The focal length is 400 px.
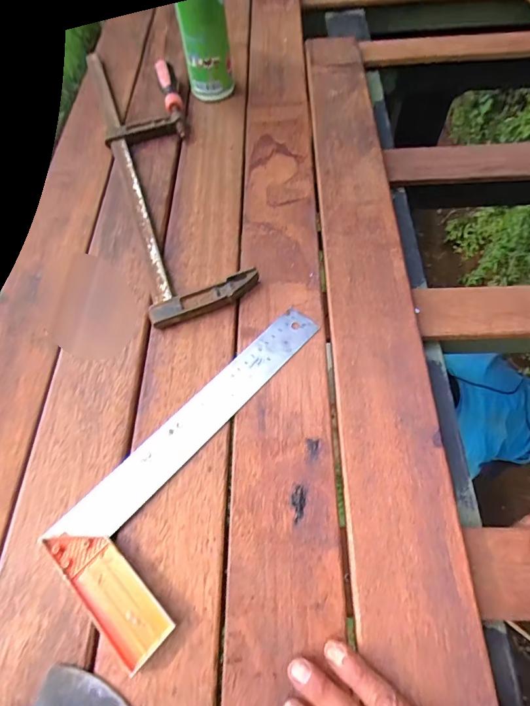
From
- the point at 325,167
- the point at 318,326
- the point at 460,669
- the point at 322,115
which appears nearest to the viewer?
the point at 460,669

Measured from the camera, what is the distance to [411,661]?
27.3 cm

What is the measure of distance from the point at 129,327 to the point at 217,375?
0.369 feet

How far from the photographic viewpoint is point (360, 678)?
0.857 feet

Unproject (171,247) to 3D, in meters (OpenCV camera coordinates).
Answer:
(-0.111, -0.125, 0.466)

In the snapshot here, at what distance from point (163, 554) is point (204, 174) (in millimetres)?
449

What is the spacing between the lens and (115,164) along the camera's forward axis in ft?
1.754

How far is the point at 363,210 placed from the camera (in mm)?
479

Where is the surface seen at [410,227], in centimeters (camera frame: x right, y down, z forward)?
(18.7, -16.2, 50.7)

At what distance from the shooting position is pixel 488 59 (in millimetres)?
685

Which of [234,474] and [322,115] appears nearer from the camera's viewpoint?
[234,474]

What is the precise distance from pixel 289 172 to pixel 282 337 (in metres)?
0.252

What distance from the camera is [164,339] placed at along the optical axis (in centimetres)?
40.7

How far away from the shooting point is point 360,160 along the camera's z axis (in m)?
0.515

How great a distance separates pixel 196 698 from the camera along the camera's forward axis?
10.71 inches

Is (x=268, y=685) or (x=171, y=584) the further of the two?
(x=171, y=584)

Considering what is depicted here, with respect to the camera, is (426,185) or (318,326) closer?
(318,326)

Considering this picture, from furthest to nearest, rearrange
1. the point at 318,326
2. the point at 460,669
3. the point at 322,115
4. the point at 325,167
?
the point at 322,115, the point at 325,167, the point at 318,326, the point at 460,669

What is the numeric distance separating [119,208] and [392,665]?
0.531 metres

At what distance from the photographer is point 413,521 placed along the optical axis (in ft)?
1.035

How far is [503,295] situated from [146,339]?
1.268ft

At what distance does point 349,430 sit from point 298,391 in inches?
2.32

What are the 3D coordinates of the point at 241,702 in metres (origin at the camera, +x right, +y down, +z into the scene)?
(-0.016, 0.238, 0.269)
